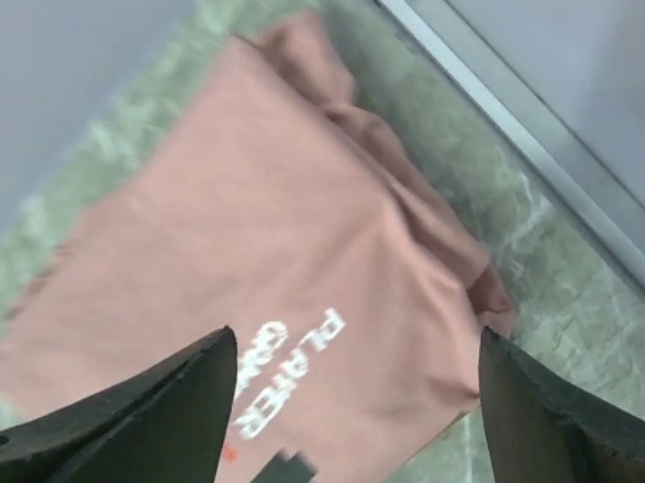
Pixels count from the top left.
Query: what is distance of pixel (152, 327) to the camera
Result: Pixel (152, 327) sits 31 cm from the camera.
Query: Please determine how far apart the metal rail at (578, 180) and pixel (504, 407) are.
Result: The Euclidean distance from the metal rail at (578, 180) to pixel (504, 407) measures 19 cm.
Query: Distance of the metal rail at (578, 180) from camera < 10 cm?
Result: no
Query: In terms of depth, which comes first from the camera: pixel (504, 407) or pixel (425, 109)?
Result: Of the two, pixel (504, 407) and pixel (425, 109), the one nearest the camera is pixel (504, 407).
